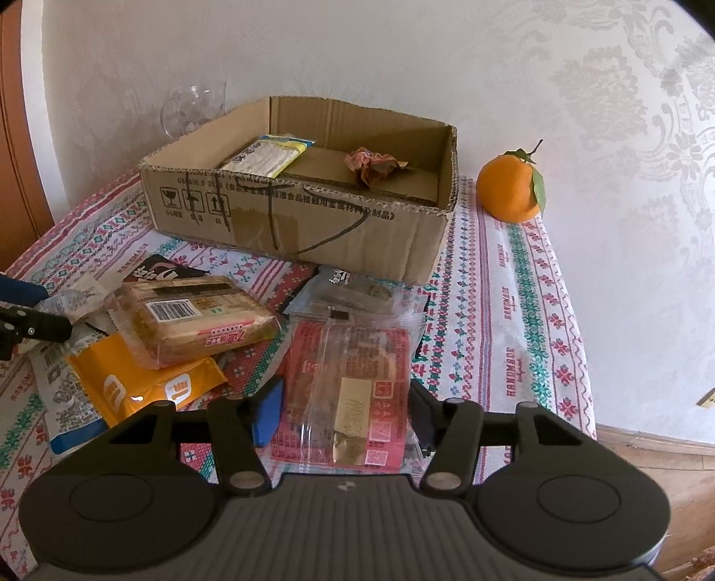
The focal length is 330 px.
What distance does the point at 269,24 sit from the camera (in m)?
0.33

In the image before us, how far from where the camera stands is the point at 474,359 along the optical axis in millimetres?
209

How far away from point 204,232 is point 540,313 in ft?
0.95

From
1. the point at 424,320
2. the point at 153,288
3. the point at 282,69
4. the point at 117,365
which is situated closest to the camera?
the point at 117,365

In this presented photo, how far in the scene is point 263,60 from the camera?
14.66 inches

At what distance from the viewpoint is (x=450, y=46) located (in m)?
0.30

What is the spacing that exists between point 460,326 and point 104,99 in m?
0.77

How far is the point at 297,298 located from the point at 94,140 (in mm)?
733

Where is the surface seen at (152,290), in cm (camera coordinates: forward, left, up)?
(16.1, 10.7, 0.9)

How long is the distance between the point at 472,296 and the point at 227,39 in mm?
491

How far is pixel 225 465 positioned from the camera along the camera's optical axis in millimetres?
61

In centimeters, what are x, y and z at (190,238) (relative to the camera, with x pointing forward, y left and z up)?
(26.2, 13.5, 5.8)

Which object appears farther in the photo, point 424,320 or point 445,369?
point 424,320

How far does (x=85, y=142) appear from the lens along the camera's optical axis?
539 mm

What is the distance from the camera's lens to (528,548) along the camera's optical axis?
3.5 cm

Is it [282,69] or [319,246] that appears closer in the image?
[319,246]

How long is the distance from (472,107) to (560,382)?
0.35m

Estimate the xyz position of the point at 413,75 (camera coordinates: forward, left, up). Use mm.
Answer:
(344, -86, 295)

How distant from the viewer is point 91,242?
0.852 feet

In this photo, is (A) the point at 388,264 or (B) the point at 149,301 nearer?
(B) the point at 149,301

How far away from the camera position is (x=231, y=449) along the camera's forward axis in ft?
0.22

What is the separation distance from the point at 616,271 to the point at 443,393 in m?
0.47

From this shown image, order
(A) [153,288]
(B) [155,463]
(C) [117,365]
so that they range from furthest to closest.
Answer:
(A) [153,288]
(C) [117,365]
(B) [155,463]
